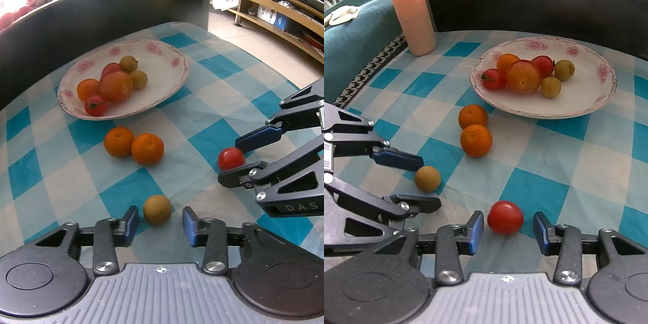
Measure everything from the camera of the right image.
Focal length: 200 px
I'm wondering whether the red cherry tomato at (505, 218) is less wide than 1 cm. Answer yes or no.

no

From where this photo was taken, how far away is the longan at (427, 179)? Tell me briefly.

The depth of the longan at (427, 179) is 17.9 cm.

